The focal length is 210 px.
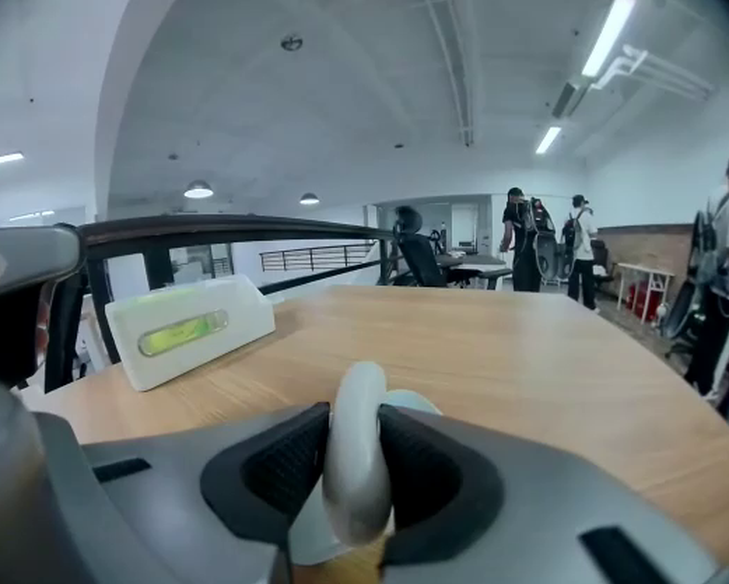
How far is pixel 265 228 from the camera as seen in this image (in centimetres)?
63.7

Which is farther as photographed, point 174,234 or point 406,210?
point 406,210

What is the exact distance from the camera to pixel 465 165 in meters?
4.467

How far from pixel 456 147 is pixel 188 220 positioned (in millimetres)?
5792

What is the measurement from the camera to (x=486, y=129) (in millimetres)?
3563

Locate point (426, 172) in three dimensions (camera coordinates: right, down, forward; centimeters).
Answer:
(153.8, -295.7, 482.8)

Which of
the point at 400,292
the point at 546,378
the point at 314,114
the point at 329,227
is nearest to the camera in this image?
the point at 546,378

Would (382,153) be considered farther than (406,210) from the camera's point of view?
Yes

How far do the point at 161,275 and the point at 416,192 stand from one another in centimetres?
559.9

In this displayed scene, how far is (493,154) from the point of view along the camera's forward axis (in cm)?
412.6

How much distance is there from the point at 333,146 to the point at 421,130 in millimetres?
2082

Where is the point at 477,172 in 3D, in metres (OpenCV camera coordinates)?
(2.711, -2.855, 4.415)

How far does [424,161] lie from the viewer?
4.734 metres

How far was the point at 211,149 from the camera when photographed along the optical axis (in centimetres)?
338.0

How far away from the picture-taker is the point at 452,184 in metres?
4.714

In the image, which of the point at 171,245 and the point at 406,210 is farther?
the point at 406,210

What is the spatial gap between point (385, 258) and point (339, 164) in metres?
5.040

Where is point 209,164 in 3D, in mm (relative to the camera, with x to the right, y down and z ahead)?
(-3576, -3047, 3849)

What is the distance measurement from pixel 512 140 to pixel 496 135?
459mm

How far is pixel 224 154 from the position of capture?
3.729 metres

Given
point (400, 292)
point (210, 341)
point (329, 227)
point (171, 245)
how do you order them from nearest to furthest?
point (210, 341)
point (171, 245)
point (400, 292)
point (329, 227)

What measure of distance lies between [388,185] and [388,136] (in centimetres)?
121.8

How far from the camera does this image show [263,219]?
0.623 m
